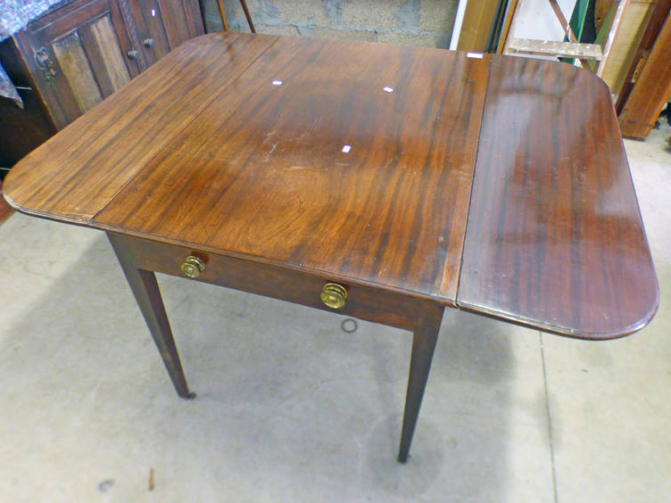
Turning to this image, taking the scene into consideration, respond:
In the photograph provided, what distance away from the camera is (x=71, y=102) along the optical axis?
1786 mm

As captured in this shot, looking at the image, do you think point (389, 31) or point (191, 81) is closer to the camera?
point (191, 81)

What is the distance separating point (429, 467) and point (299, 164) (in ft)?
2.90

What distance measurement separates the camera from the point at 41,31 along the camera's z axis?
5.22 ft

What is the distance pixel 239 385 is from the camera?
1367mm

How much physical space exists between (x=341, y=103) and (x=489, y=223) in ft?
1.86

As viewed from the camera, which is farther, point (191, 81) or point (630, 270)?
point (191, 81)

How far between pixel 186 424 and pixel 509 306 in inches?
40.3

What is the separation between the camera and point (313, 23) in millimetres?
2596

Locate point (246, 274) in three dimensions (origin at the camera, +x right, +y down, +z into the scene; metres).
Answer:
(-0.18, 0.05, 0.87)

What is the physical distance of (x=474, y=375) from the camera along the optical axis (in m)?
1.39

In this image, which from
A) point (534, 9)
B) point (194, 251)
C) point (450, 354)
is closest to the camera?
point (194, 251)

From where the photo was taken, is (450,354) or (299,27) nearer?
(450,354)

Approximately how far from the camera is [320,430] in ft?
4.15

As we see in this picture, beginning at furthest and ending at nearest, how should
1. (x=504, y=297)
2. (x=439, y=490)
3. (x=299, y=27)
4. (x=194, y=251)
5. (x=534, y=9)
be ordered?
1. (x=299, y=27)
2. (x=534, y=9)
3. (x=439, y=490)
4. (x=194, y=251)
5. (x=504, y=297)

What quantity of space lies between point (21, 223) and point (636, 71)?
3.00 meters

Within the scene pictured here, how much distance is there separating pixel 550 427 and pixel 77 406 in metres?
1.41

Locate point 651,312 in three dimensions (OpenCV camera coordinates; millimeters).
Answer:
(472, 91, 657)

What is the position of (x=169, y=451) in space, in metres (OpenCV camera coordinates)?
(-0.47, 0.57, 1.22)

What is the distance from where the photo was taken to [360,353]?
4.78 feet

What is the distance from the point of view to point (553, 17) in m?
2.25

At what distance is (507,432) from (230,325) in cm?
95

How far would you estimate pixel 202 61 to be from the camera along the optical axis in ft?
4.52
